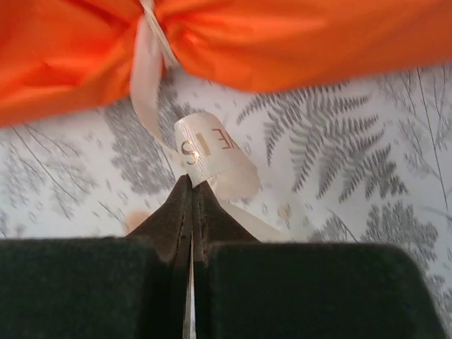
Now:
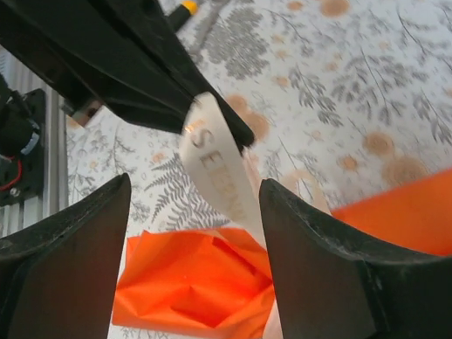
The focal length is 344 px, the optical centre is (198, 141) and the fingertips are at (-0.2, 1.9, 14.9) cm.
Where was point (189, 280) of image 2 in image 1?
[40, 56]
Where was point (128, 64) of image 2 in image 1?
out of view
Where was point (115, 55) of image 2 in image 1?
out of view
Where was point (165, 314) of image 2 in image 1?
[19, 92]
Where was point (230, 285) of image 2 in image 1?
[87, 44]
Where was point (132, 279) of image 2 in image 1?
out of view
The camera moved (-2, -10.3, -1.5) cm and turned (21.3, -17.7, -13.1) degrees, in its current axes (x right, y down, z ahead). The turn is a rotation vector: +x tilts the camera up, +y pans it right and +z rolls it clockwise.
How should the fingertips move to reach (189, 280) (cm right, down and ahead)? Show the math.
Same point in image 1: (40, 56)
Lens distortion: small
With the camera's turn undone = (40, 56) rotated by (-21.3, 17.7, 13.1) degrees = (166, 169)
Shift in y = 169 − 280 = -111 px
Pixels from centre = 169 − 141 = 28 px
Depth = (focal length × move down − pixels from centre × move ahead) ÷ shift = (344 × (-10.3) − 28 × (-1.5)) ÷ (-111) = (-3543.2 − (-42)) ÷ (-111) = -3501.2 ÷ (-111) = 31.5 cm
Right of the camera ≈ -0.8 cm
Down from the camera ≈ 12.9 cm
From the fingertips = (right, down, depth) − fingertips = (-0.8, 12.9, 31.5) − (-0.2, 1.9, 14.9) = (-0.6, 11.0, 16.6) cm
Between the fingers? no
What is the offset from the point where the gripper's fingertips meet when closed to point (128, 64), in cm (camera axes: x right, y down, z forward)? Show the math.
Same point in image 1: out of view, so can't triangulate
Estimated depth ≈ 14.6 cm
Right of the camera = (x − centre x) × depth ÷ focal length = (128 − 198) × 14.6 ÷ 344 = -3.0 cm
Down from the camera = (y − centre y) × depth ÷ focal length = (64 − 141) × 14.6 ÷ 344 = -3.3 cm
From the fingertips = (right, down, depth) − fingertips = (-3.0, -3.3, 14.6) − (-0.2, 1.9, 14.9) = (-2.8, -5.2, -0.3) cm
Between the fingers? no
